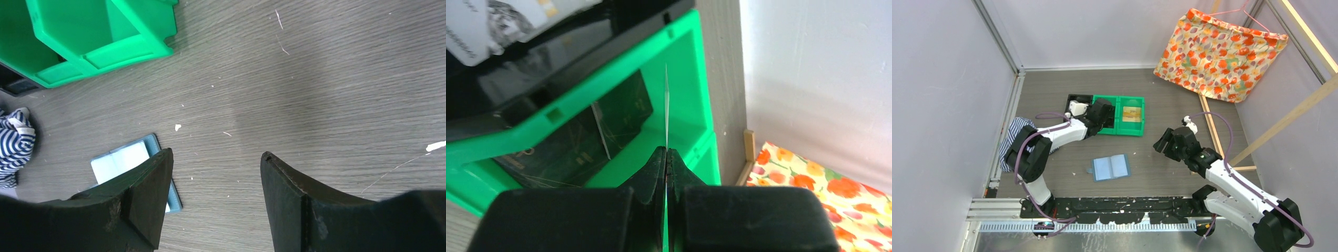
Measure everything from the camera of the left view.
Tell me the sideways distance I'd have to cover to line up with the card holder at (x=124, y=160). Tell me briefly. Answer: Probably 0.129 metres left.
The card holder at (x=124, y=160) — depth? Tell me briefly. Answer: 0.311 metres from the camera.
